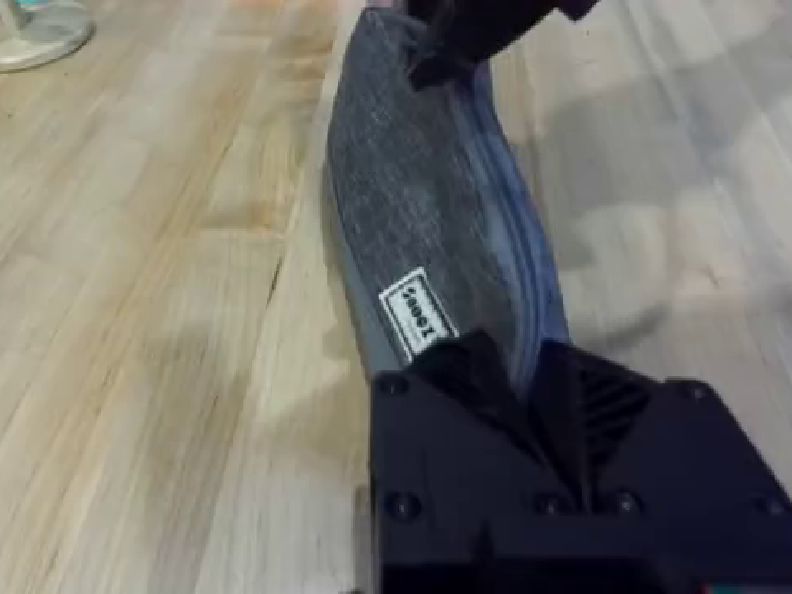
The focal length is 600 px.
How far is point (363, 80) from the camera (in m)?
0.266
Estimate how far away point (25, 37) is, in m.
0.428
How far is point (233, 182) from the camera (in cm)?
33.7
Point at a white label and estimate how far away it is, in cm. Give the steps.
Position in the image: (416, 311)
Edge pixels: (389, 326), (438, 301)
Size in the image = sqrt((438 - 389)^2 + (326 - 301)^2) = 55 px
Physical size ≈ 2.1 cm
Depth = focal length * physical size / size in the image = 600 * 2.1 / 55 = 22.9 cm
